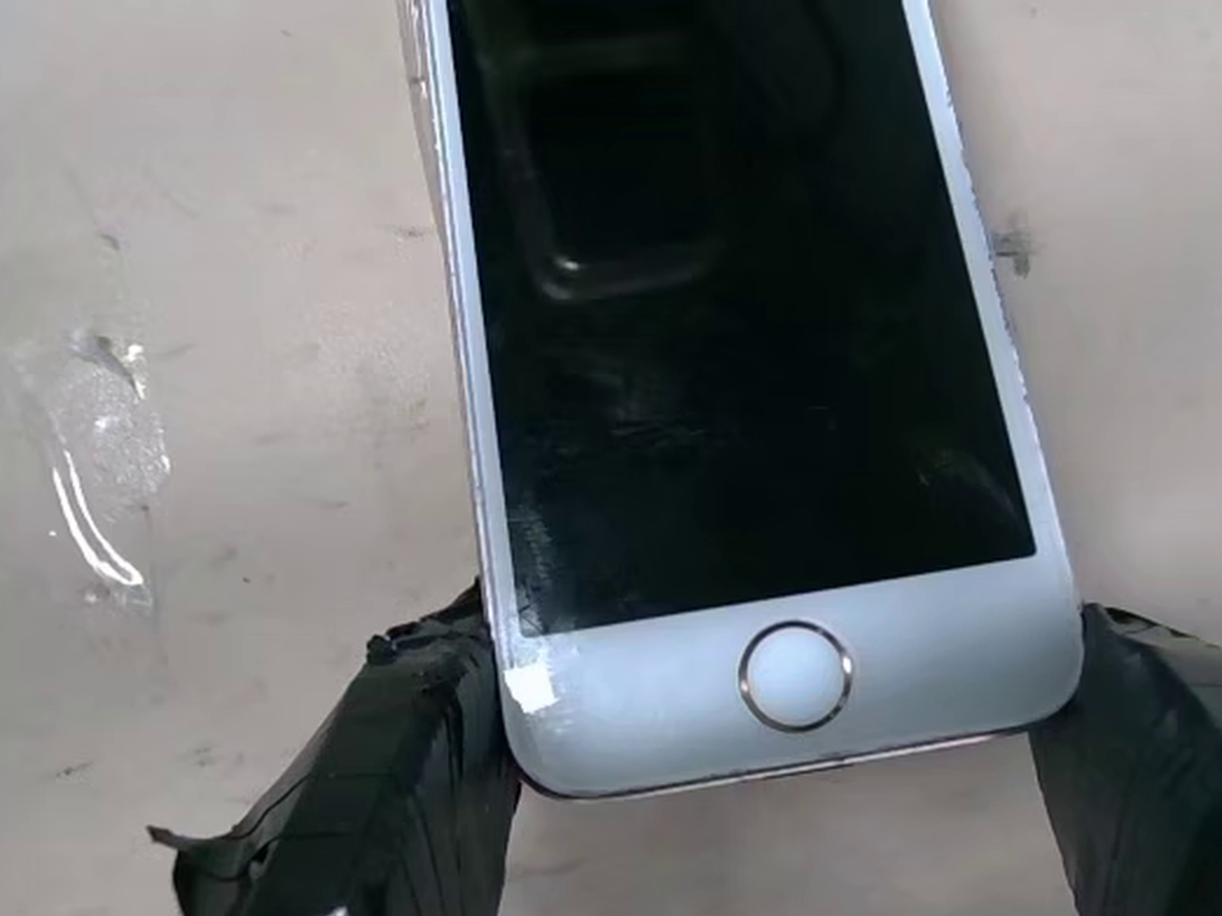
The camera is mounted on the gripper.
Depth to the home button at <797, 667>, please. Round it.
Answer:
Around 8 cm.
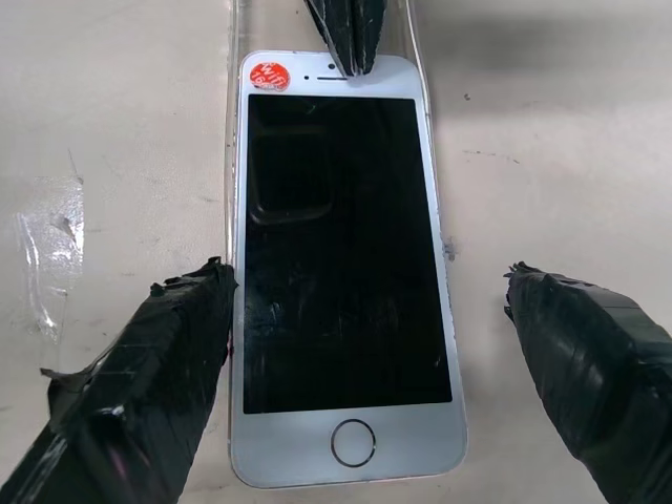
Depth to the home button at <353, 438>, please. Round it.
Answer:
Around 10 cm.
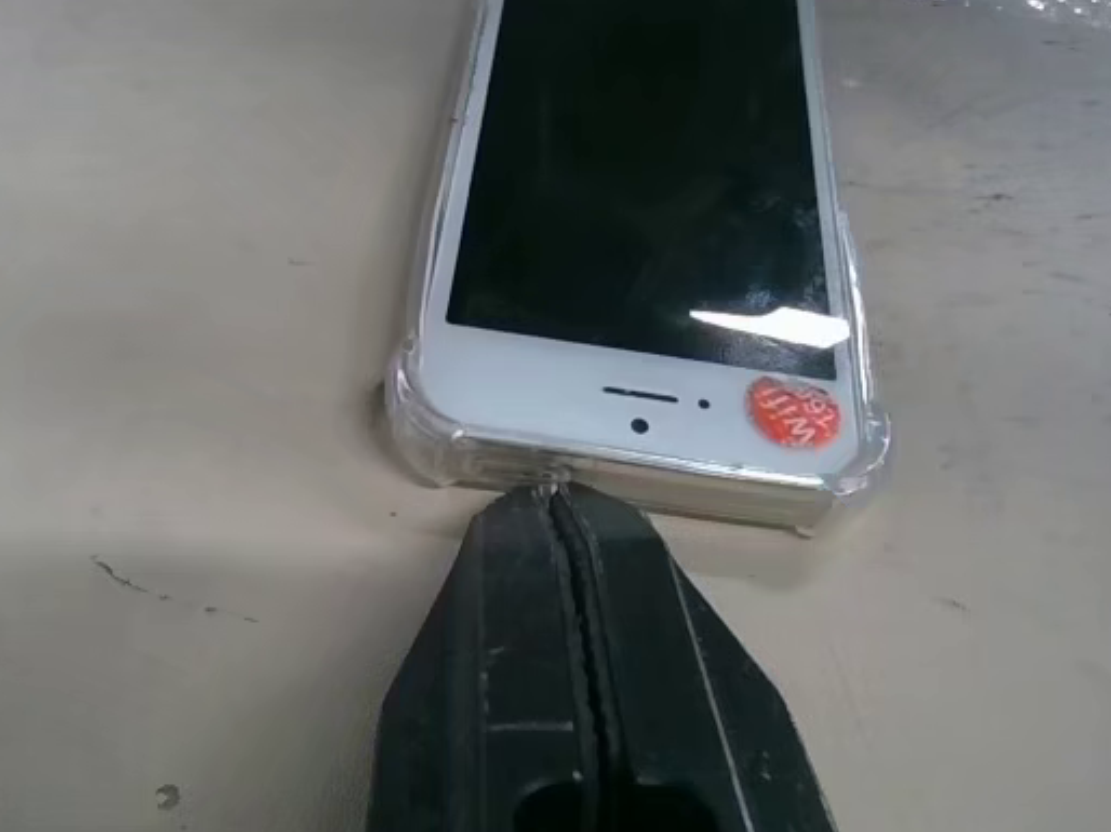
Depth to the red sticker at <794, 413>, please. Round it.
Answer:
Around 11 cm.
